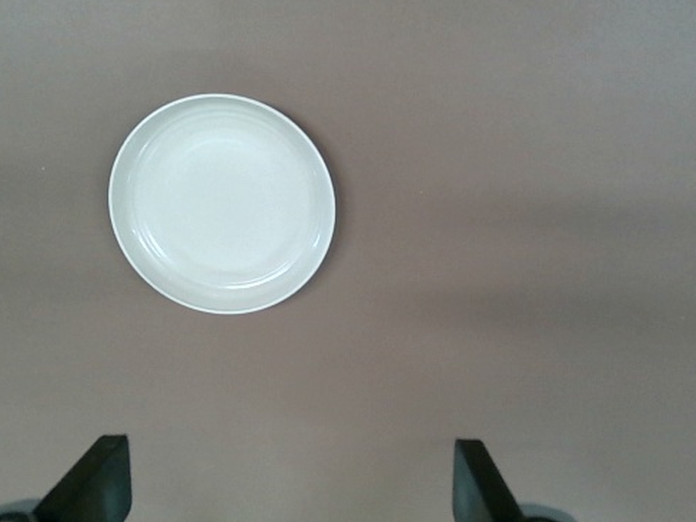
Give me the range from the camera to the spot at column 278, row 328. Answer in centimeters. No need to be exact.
55 centimeters

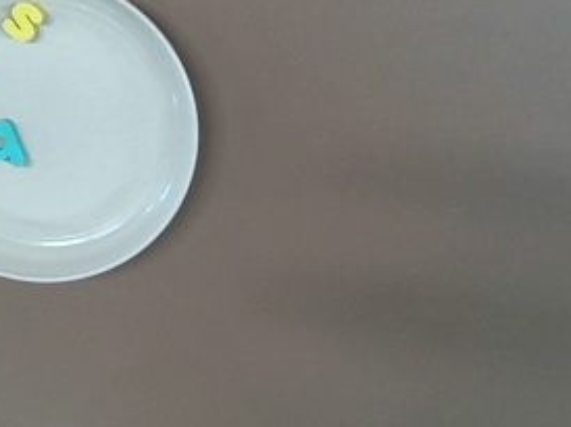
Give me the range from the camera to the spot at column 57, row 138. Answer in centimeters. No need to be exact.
51 centimeters

